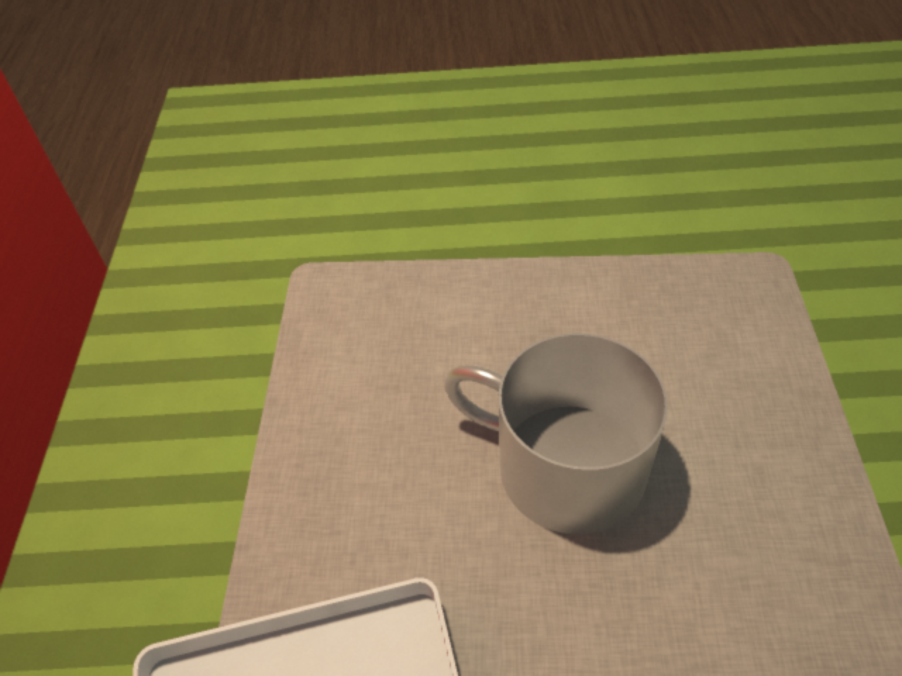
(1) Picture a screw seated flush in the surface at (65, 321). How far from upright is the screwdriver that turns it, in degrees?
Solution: 90
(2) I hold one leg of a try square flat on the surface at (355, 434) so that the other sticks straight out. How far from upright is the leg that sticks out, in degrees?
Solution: 0
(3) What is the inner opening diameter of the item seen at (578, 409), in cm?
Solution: 9.4
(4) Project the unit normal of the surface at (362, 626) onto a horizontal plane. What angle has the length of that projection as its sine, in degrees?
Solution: 0
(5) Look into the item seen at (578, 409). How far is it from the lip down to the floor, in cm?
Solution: 7.6
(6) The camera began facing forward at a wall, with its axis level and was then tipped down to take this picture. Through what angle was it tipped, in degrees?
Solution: 50
